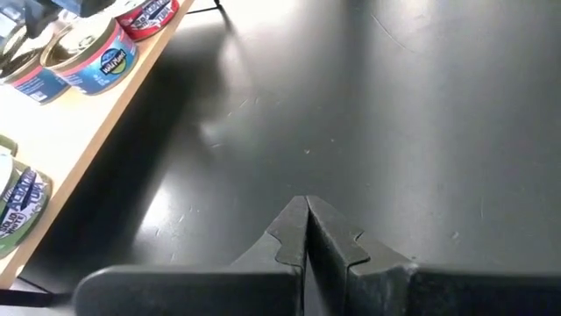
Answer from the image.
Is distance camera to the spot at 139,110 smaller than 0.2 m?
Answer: no
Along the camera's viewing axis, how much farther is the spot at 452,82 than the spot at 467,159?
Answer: around 0.032 m
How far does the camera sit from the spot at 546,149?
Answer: around 0.168 m
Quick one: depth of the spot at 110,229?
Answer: around 0.254 m
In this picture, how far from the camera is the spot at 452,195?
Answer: around 0.173 m
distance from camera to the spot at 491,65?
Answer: around 0.209 m
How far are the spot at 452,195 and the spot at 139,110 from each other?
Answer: around 0.327 m
